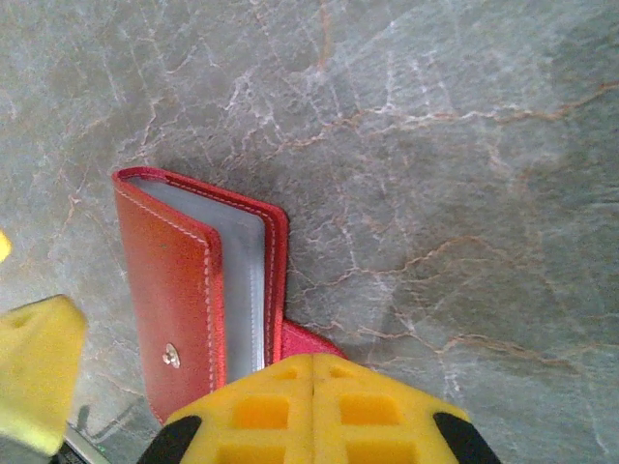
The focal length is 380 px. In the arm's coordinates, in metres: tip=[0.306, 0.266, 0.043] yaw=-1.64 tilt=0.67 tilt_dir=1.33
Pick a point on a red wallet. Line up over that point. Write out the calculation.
Red wallet: at (205, 246)
Spot straight below the gripper: (367, 324)
Offset right in the image ≈ -0.029 m
Offset up in the image ≈ 0.029 m
Image right, in the arm's axes = (cos(yaw), sin(yaw)) = (cos(-1.64), sin(-1.64)) = (-0.069, -0.998)
Image up, in the arm's axes = (-sin(yaw), cos(yaw)) = (0.998, -0.069)
Move = offset right · image right + offset up · image up = -0.029 · (-0.069, -0.998) + 0.029 · (0.998, -0.069) = (0.031, 0.027) m
Target = tip + move = (0.306, 0.266) + (0.031, 0.027) = (0.337, 0.293) m
Length of the move = √(0.031² + 0.027²) = 0.041 m
Lined up before moving (within 0.02 m)? 0.041 ≥ 0.02, so no
